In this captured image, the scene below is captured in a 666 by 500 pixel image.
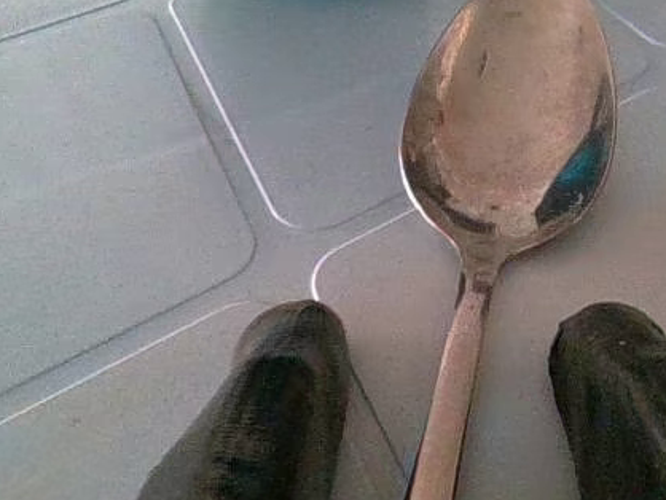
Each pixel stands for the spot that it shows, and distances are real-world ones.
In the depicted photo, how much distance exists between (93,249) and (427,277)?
64mm

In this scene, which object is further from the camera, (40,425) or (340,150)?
(340,150)

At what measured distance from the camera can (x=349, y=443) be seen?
0.096m

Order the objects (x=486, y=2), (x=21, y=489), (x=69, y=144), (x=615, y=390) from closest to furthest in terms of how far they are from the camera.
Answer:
(x=615, y=390), (x=21, y=489), (x=486, y=2), (x=69, y=144)

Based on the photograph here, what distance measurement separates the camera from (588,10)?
0.123 metres

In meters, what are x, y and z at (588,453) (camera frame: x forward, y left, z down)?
(0.084, -0.035, 0.028)

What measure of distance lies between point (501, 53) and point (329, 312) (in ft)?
0.199

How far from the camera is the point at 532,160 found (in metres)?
0.122

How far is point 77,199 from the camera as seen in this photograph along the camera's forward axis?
136mm

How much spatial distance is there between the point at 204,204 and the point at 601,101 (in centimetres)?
8.0

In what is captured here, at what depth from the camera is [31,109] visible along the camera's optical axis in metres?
0.155

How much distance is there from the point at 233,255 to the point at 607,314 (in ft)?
0.223

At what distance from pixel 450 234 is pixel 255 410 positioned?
0.202 feet

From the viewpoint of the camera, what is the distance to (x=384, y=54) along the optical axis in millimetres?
158

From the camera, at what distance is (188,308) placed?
0.385 ft

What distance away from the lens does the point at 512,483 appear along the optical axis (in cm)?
9.0

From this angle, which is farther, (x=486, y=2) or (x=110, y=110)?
(x=110, y=110)

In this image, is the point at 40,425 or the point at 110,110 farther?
the point at 110,110

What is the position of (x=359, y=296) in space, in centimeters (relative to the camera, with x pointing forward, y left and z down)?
(11.5, -0.5, 0.8)

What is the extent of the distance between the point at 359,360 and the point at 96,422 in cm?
4.3

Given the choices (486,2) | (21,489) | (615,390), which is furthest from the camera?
(486,2)

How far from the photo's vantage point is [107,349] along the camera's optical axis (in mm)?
114

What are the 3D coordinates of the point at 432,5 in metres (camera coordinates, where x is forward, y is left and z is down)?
(0.168, -0.026, -0.063)
